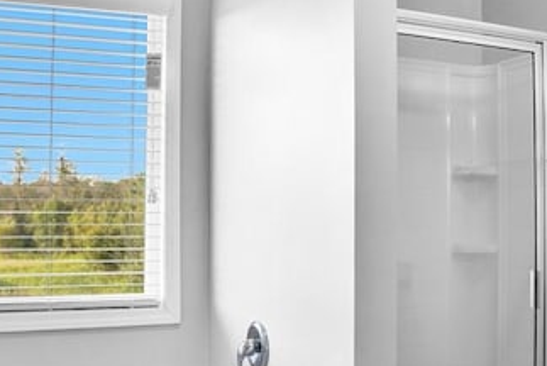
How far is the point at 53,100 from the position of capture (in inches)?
107

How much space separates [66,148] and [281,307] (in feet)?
3.41

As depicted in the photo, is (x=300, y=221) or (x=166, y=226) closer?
(x=300, y=221)

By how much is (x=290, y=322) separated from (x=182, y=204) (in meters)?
0.86

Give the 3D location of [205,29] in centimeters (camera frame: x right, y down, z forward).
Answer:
(-25, -56, 290)

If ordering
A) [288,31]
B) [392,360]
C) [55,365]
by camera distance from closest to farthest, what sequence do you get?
[392,360] → [288,31] → [55,365]

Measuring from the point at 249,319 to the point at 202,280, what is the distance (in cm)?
45

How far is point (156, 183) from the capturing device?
2.83m

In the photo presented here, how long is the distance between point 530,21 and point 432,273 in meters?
1.29

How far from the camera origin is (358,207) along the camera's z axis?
182 centimetres

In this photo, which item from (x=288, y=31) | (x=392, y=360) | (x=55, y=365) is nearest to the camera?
(x=392, y=360)

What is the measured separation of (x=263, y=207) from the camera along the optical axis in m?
2.33

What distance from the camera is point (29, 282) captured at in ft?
8.78

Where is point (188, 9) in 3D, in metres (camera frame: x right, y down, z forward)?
(-0.31, -0.63, 2.89)

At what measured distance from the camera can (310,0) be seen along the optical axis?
6.77 ft

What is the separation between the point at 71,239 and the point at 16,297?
0.90 ft

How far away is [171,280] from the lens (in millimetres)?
2788

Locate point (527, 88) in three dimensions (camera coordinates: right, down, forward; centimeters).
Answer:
(82, -30, 249)

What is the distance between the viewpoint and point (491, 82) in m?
2.43

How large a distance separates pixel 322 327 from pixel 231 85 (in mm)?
1021

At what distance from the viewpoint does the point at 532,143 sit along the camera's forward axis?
248 centimetres
